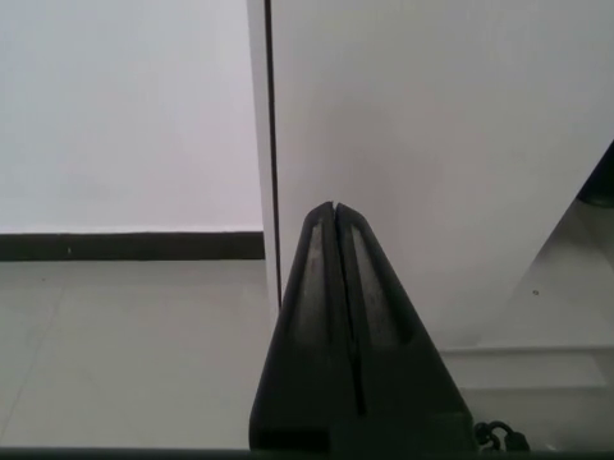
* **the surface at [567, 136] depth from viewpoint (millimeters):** 307
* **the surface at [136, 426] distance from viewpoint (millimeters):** 630
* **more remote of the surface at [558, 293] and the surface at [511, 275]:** surface at [558, 293]
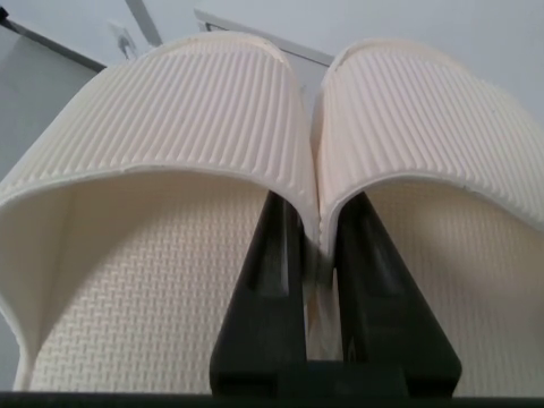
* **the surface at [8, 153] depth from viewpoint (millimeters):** 1561
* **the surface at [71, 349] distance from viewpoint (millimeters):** 172
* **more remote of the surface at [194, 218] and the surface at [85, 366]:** surface at [194, 218]
